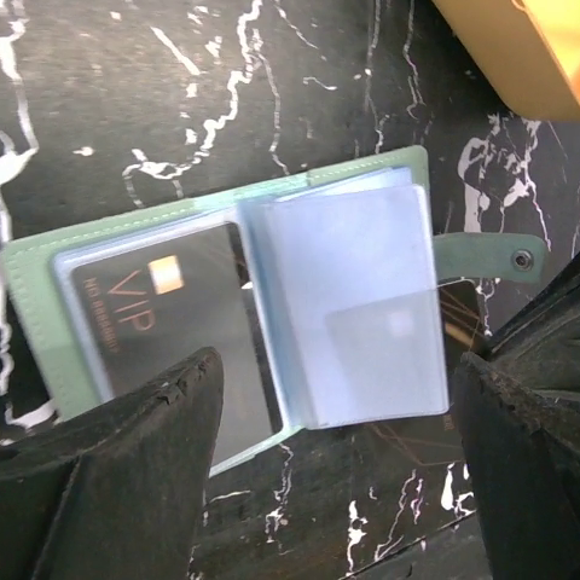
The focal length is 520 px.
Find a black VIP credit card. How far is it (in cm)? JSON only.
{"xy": [167, 296], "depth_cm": 16.6}
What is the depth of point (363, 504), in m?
0.258
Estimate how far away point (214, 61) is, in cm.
16.7
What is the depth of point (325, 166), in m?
0.200
